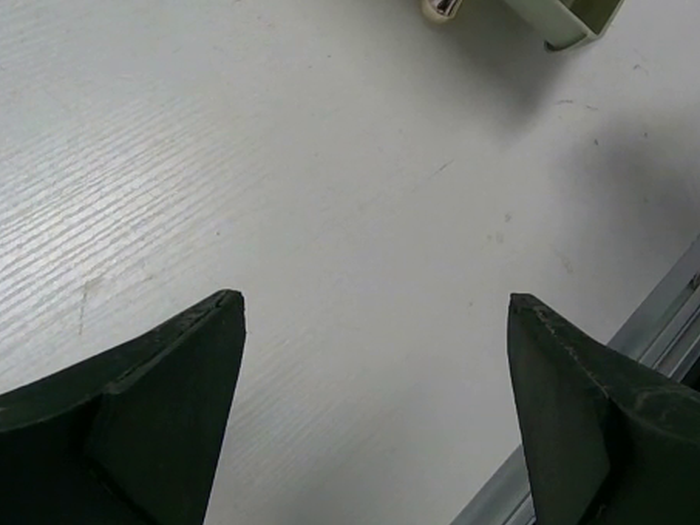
Estimate depth: point (266, 2).
A) 34 centimeters B) 47 centimeters
-> A)
Camera distance of point (560, 460)?
A) 20 centimeters B) 10 centimeters C) 5 centimeters
-> B)
is point (609, 206) behind point (280, 91) depth-wise
A) Yes B) No
-> A)
How far is point (487, 203) from where the picture was taken?
A) 18 centimeters B) 77 centimeters C) 37 centimeters D) 160 centimeters
-> C)
in the picture how much farther away point (431, 442) is than point (23, 289)
A) 10 centimeters B) 6 centimeters C) 19 centimeters D) 3 centimeters
-> B)
How much distance lies between point (431, 442) and point (266, 2), point to point?
A) 52 centimeters B) 26 centimeters C) 103 centimeters
-> B)
How far does point (280, 91) sit from point (609, 206)?
A) 38 centimeters B) 24 centimeters
-> B)
What's the distance between point (487, 203) and point (23, 289)?
A) 25 centimeters B) 47 centimeters
-> A)
